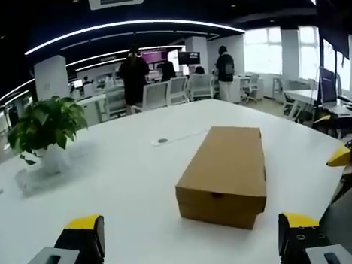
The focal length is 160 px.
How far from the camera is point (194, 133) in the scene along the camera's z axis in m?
0.697

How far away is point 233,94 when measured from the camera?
398.6 cm

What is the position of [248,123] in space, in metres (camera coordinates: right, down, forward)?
(0.364, -0.047, 0.745)

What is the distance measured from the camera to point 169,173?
1.471ft

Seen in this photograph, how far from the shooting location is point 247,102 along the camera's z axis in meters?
4.395

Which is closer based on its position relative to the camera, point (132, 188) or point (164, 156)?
point (132, 188)

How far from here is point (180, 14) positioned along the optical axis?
3883 mm

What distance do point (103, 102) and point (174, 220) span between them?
3.261m

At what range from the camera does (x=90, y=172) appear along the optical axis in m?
0.493

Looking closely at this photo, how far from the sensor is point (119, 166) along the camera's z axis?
514 millimetres

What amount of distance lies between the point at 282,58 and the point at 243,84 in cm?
173.5

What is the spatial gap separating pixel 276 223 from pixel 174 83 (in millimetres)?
2753

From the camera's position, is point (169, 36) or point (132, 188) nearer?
point (132, 188)

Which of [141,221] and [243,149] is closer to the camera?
[141,221]

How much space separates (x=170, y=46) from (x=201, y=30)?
1.630 meters

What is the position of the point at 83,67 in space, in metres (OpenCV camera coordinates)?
(-3.946, -2.776, 5.479)

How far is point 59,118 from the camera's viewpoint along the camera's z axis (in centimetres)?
47.5
